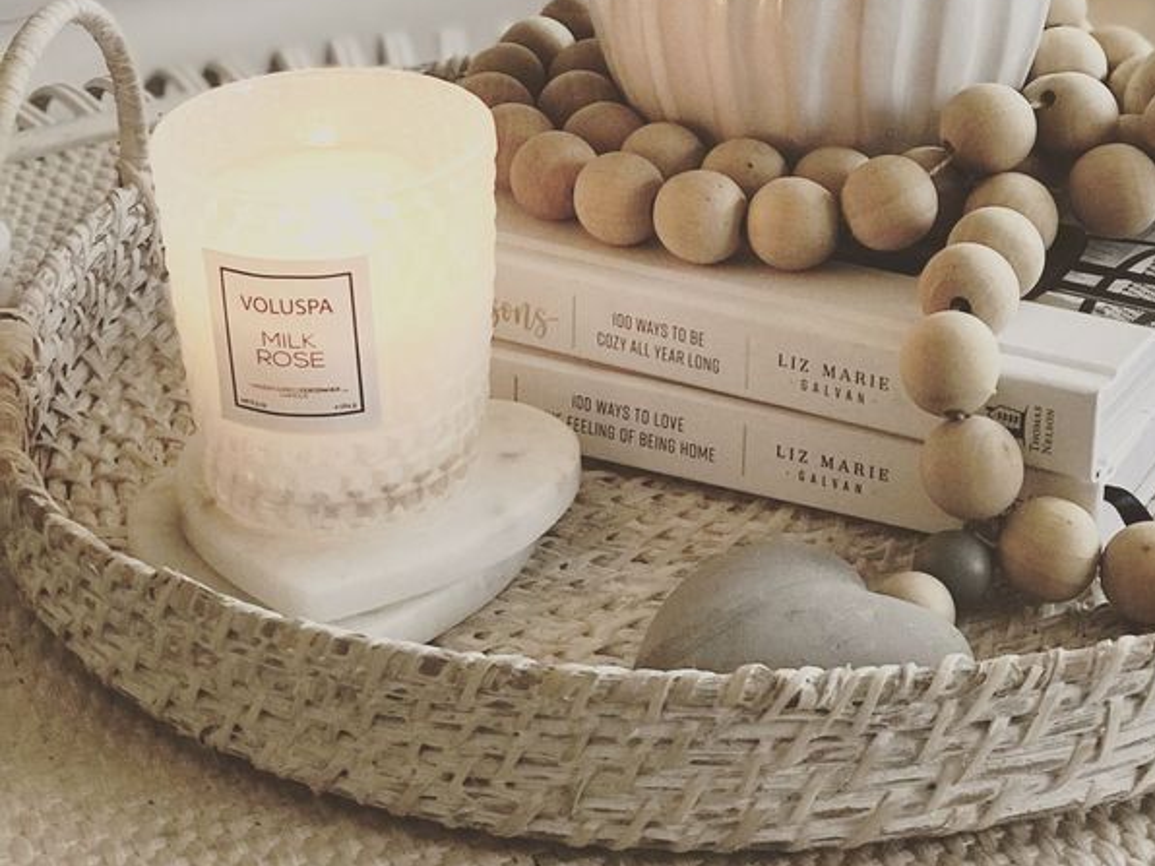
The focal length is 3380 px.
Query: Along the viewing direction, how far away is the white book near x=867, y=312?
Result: 32.8 in.
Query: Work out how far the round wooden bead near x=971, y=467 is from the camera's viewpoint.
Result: 31.2 in.
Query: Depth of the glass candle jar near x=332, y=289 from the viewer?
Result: 30.7 in.
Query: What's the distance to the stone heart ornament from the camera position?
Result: 29.6 in.
